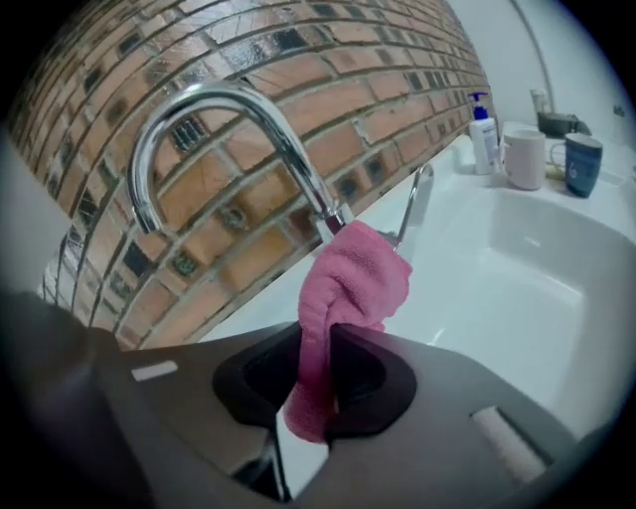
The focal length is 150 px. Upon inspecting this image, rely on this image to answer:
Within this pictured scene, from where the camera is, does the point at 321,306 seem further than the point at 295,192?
No

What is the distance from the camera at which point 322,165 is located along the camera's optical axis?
7.59 inches

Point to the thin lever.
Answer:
[417,204]

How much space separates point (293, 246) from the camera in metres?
0.22

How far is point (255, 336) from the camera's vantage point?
0.07m

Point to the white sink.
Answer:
(517, 269)

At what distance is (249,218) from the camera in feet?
0.60

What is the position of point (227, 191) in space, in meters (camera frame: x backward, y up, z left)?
(-0.161, 0.075, 0.112)

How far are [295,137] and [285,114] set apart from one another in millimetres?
93

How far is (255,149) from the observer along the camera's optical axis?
15.5 centimetres

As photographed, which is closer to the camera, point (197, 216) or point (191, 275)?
point (197, 216)

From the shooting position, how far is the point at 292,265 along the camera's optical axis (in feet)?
0.77

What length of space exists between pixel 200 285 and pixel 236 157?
0.18 metres

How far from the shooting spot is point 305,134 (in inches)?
6.62

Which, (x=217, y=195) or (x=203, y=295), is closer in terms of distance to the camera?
(x=217, y=195)

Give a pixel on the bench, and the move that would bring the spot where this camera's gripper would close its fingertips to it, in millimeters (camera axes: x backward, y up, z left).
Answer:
(230, 321), offset (-110, -63, 141)

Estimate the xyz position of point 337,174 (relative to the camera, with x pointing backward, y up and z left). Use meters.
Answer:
(-0.206, 0.114, -0.028)

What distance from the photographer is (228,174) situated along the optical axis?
0.15 m

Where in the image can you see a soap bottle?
(484,130)

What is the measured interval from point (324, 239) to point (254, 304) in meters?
0.16

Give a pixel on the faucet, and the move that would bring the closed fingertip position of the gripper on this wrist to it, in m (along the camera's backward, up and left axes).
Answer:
(303, 174), offset (-0.016, 0.121, 0.006)

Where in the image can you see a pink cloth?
[353, 289]

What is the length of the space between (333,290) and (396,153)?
0.909ft
